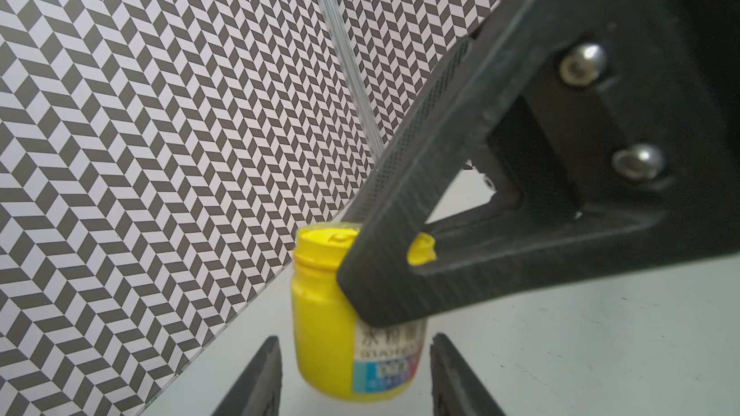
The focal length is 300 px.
Prompt: As seen in the frame, should the small yellow paint jar be carried up or down to reach the lid?
Response: up

Prompt: Straight-line check: does the paper label lie more than 1 centimeter from the fingertips? Reply YES or NO.
Response: YES

